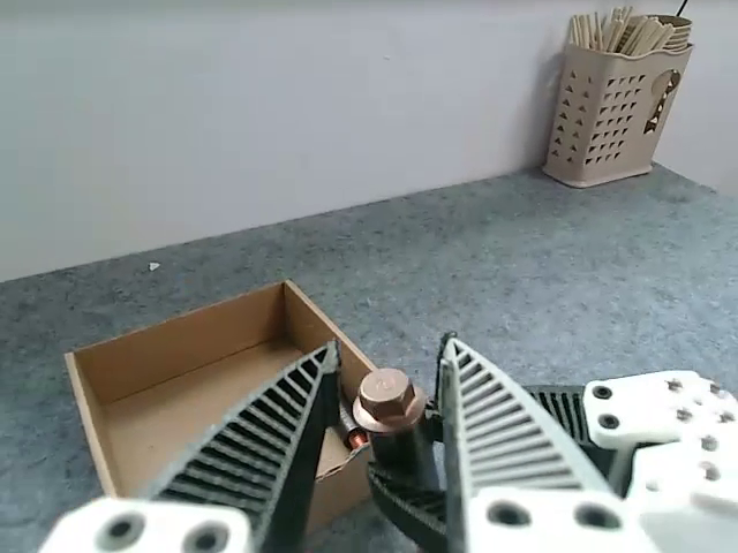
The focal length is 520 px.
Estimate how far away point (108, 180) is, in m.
0.448
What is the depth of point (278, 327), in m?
0.398
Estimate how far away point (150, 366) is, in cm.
34.6
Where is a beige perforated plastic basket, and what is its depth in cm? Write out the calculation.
Location: (605, 128)
Endpoints: (603, 183), (628, 56)
Size in the image = sqrt((628 - 603)^2 + (183 - 56)^2) = 129 px
True size: about 15.2 cm
Distance from the camera = focal length * true size / size in the image = 520 * 15.2 / 129 = 61.3 cm
